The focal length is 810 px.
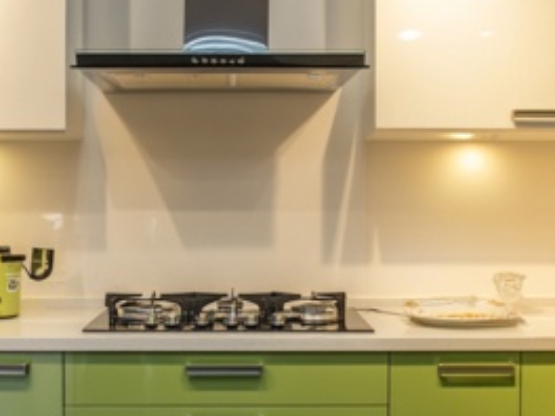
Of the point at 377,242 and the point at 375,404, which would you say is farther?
the point at 377,242

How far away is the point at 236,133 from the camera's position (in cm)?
274

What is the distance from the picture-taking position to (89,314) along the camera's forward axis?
2.61 metres

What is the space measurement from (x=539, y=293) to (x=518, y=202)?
315 millimetres

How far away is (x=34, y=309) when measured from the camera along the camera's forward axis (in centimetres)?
266

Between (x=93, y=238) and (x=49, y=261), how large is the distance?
0.17 metres

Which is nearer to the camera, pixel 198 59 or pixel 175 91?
pixel 198 59

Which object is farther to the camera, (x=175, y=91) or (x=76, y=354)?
(x=175, y=91)

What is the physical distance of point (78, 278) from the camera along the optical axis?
2.69 metres

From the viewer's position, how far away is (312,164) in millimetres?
2754

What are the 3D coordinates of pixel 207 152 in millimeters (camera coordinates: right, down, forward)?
(-239, -185, 2730)

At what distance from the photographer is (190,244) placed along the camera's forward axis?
271 centimetres

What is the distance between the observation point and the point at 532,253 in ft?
9.20

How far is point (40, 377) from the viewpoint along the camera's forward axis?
209cm

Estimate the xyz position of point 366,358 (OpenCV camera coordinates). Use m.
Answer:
(0.24, 0.40, 2.16)

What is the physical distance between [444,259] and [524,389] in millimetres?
677

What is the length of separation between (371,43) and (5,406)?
1492mm

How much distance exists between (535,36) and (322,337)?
1.10 meters

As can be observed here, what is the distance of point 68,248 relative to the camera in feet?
8.83

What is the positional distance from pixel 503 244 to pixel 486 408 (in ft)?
2.53

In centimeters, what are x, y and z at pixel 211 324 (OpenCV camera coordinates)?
(-19, 33, 225)
